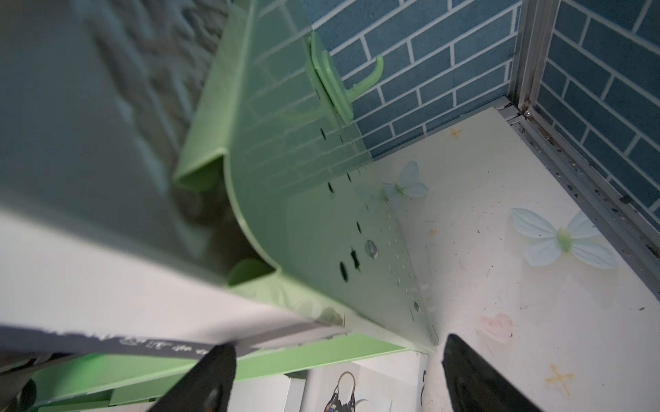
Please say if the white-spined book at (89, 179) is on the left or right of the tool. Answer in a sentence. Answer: Measured against the claw, the white-spined book at (89, 179) lies left.
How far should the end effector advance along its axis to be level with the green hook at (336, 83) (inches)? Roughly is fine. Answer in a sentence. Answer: The green hook at (336, 83) lies ahead of the gripper tips, along the gripper axis, by 4 inches.
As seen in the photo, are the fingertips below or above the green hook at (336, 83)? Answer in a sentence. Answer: The fingertips appear below the green hook at (336, 83) in the photo.
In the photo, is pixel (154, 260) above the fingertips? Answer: Yes.
